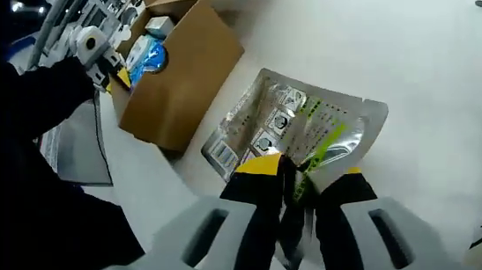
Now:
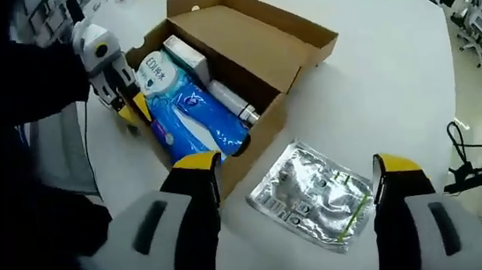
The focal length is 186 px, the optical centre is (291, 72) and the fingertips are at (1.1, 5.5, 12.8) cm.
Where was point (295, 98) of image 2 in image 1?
[259, 26]
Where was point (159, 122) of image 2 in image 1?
[132, 84]
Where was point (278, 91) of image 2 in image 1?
out of view
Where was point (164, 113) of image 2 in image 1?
[137, 75]
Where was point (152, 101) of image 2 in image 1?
[133, 73]
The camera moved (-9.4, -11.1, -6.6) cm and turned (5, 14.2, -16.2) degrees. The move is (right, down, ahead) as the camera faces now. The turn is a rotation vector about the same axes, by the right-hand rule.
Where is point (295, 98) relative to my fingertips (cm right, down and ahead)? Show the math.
In image 1: (259, 26)
Lens distortion: small
With the camera's turn undone = (259, 26) rotated by (-5, -14.2, 16.2) degrees = (223, 26)
Parallax in x = 223 − 295 = -72 px
Pixels from centre = 223 − 291 = -68 px
Depth = (focal length × move right − pixels from centre × move ahead) / parallax = (186 × (-9.4) − (-68) × (-6.6)) / (-72) = (-1748.4 − 448.8) / (-72) = -2197.2 / (-72) = 30.5 cm
Right of the camera = (x − centre x) × depth / focal length = (295 − 291) × 30.5 / 186 = 0.7 cm
Down from the camera = (y − centre y) × depth / focal length = (98 − 72) × 30.5 / 186 = 4.3 cm
From the fingertips = (right, down, depth) − fingertips = (0.7, 4.3, 30.5) − (1.1, 5.5, 12.8) = (-0.4, -1.2, 17.7) cm
Would the fingertips close on that exact spot? no
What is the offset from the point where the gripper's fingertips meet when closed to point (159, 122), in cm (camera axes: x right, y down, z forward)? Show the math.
In image 1: (132, 84)
Lens distortion: too large to triangulate
Depth ≈ 20.6 cm
Right of the camera ≈ -18.6 cm
Down from the camera ≈ 7.1 cm
From the fingertips = (right, down, depth) − fingertips = (-18.6, 7.1, 20.6) − (1.1, 5.5, 12.8) = (-19.7, 1.6, 7.8) cm
Would the fingertips close on that exact spot? no
